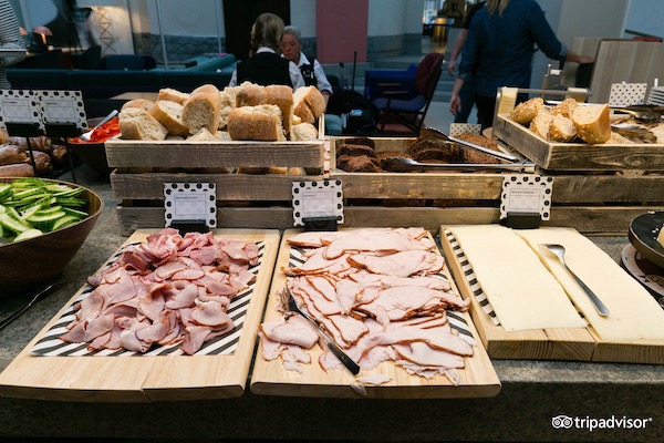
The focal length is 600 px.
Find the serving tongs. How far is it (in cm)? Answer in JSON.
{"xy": [453, 166], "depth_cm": 116.2}
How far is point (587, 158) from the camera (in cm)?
113.3
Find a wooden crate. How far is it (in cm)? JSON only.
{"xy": [208, 168], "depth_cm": 114.7}
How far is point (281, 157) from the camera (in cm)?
110.5
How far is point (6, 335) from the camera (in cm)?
90.9
